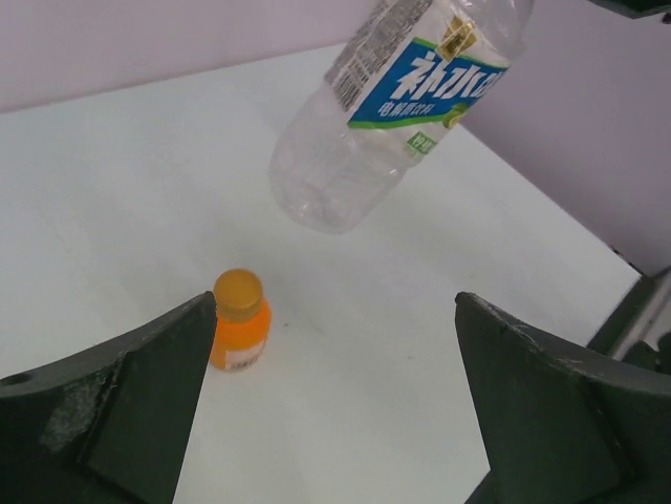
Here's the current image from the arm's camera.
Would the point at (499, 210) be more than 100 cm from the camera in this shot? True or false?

false

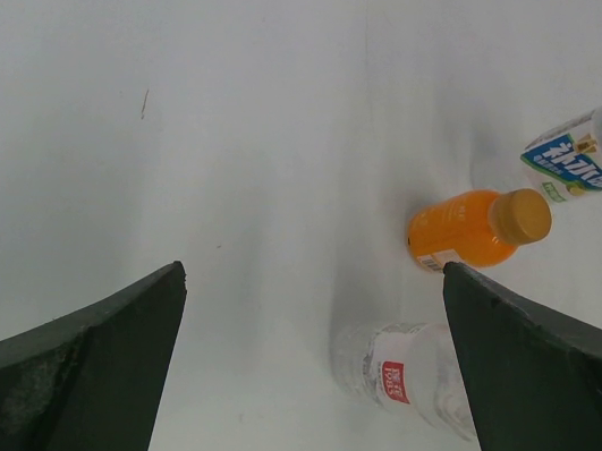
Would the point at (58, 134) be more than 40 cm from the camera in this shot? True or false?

false

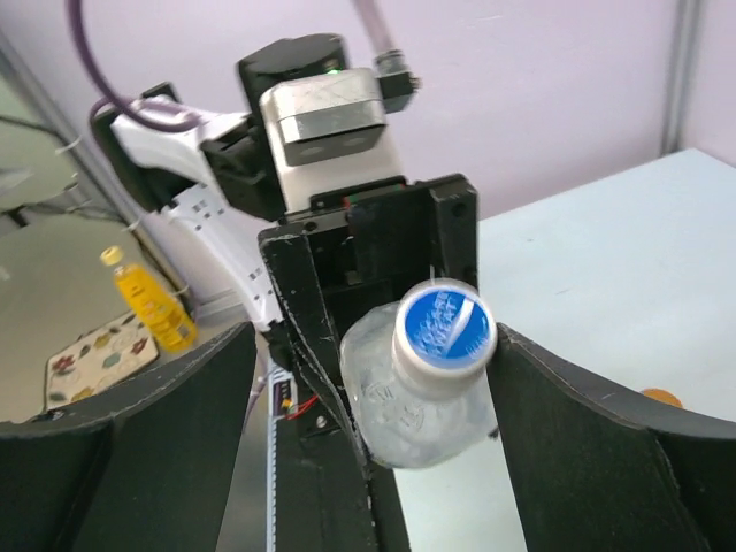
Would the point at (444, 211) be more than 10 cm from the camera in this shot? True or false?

true

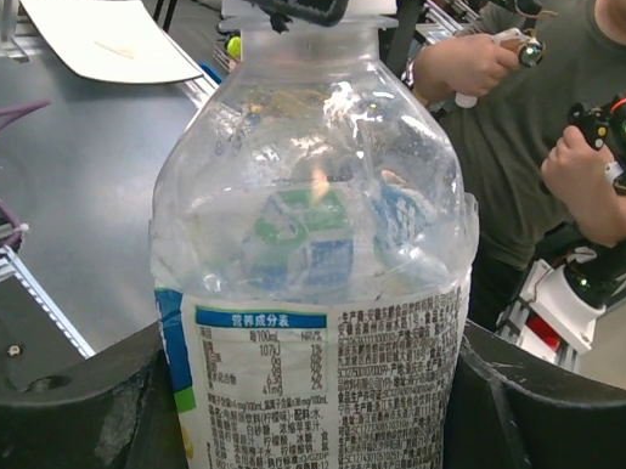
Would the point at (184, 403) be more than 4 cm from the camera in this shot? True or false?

true

